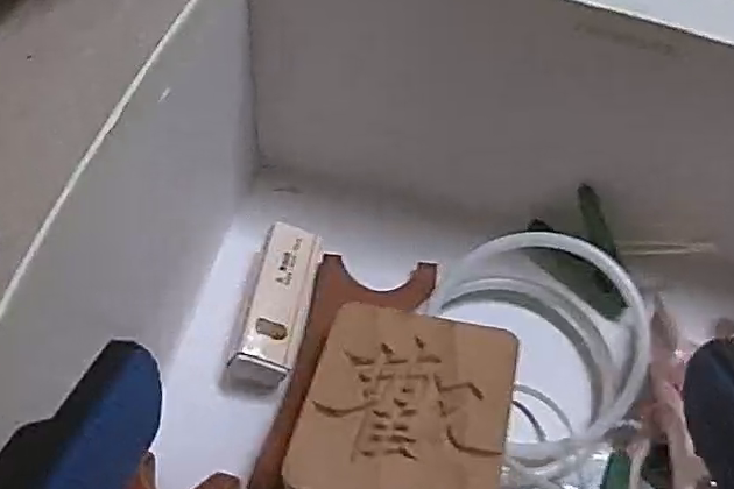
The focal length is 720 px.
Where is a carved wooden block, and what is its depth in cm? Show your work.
Pixel: (400, 437)
Edge pixels: (305, 404), (505, 441)
Apparent size = √((505 − 305)² + (441 − 404)²) = 203 px
Physical size ≈ 6.2 cm
Distance = focal length × physical size / apparent size = 720 × 6.2 / 203 = 22.0 cm
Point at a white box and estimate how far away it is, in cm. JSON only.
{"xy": [387, 106], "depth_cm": 26.2}
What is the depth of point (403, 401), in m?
0.212
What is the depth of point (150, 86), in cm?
17.8
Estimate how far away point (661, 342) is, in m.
0.248
